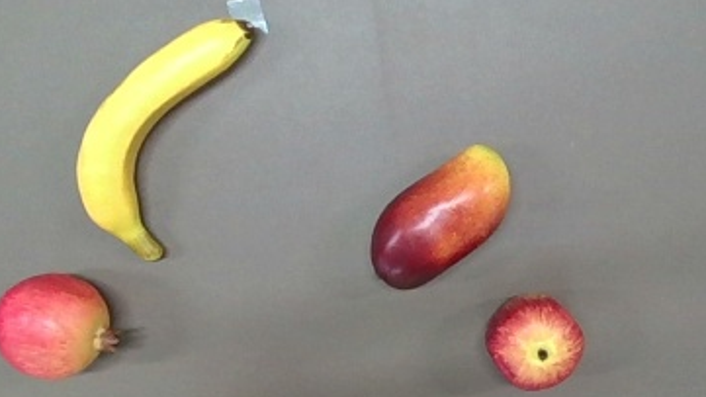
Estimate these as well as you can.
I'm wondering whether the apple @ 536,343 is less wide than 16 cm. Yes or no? yes
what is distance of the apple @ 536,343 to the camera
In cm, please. about 53.6 cm
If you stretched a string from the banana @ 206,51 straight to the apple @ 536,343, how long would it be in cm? about 30.8 cm
